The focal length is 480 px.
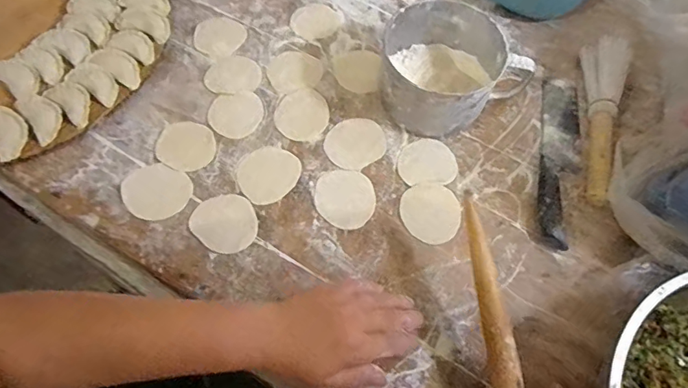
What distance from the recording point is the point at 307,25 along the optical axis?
0.673 meters

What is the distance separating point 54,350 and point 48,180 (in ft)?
0.893

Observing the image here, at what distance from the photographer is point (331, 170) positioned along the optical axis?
571 millimetres

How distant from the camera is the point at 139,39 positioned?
61.6 cm

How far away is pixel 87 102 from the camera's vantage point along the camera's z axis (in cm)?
56.0

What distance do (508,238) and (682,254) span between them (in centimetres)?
16.8

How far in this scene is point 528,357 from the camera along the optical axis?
1.622ft

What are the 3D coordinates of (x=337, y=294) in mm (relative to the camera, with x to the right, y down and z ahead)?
(-5, 89, 423)

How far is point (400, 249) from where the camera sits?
53.2cm

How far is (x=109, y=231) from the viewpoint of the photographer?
520 millimetres

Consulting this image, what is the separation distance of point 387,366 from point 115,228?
0.325 metres

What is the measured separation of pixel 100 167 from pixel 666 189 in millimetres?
622

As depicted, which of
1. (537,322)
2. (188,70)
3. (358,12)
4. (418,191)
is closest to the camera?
(537,322)

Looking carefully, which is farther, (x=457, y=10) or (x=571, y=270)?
(x=457, y=10)

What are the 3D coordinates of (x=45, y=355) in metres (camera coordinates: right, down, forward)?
(-0.211, 0.113, 0.337)

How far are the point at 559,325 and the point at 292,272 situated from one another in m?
0.287

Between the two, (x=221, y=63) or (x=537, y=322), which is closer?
(x=537, y=322)

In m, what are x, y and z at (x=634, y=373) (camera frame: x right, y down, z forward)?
(0.285, 0.176, 0.469)

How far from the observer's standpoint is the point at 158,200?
1.769 feet

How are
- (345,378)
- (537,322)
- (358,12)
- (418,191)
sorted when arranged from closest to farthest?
1. (345,378)
2. (537,322)
3. (418,191)
4. (358,12)

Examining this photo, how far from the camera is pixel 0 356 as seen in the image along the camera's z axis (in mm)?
321

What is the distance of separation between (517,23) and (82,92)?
1.992 ft

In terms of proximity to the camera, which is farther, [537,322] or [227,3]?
[227,3]
